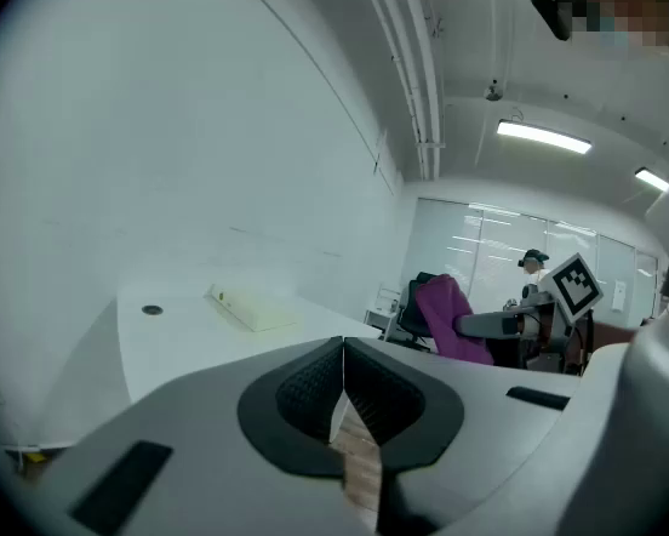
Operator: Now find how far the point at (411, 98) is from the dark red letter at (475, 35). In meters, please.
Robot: not in frame
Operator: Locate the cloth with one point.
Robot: (451, 318)
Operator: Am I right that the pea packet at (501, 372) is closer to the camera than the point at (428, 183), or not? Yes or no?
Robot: pea packet not found
